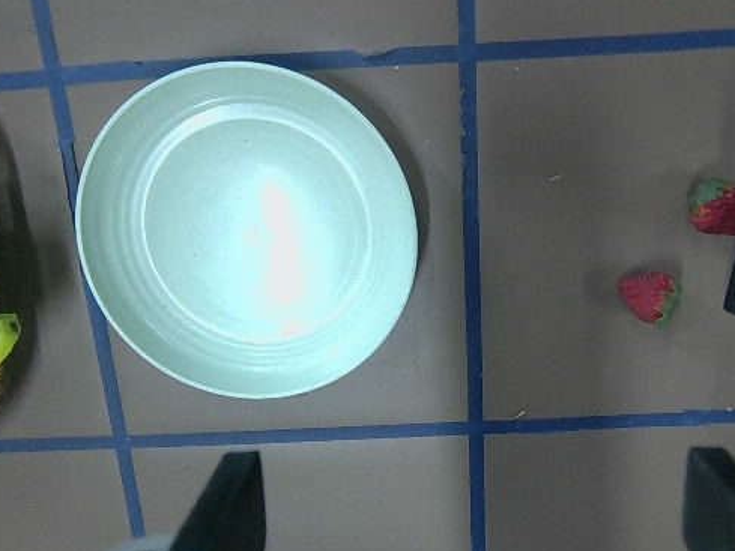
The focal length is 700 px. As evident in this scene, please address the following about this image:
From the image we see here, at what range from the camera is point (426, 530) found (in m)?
0.486

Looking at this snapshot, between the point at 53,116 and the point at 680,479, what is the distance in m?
0.461

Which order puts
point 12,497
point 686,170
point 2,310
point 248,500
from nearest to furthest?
1. point 248,500
2. point 686,170
3. point 2,310
4. point 12,497

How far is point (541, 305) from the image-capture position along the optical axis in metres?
0.436

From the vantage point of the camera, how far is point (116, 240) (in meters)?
0.432

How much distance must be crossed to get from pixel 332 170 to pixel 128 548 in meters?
0.310

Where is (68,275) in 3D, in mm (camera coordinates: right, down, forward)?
(-187, 0, 456)

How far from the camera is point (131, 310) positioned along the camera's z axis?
0.438 meters

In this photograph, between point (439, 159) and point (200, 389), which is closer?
point (439, 159)

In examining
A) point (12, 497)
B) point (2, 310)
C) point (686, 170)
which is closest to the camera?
point (686, 170)

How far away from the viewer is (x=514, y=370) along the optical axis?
449 mm

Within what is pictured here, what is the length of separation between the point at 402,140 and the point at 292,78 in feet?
0.237

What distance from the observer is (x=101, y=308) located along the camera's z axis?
0.428m

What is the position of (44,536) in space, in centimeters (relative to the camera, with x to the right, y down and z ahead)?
(-22.8, 18.6, 51.1)

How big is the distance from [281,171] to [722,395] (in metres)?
0.315

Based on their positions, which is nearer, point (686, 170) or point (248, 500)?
point (248, 500)

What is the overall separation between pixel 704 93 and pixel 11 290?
439mm

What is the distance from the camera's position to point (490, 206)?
1.386 ft

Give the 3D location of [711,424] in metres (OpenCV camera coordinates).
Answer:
(0.228, 0.099, 0.448)

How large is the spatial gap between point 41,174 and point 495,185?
0.896ft

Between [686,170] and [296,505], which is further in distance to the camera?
[296,505]

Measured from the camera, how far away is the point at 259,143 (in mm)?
418

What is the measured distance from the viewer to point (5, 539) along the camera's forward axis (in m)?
0.515
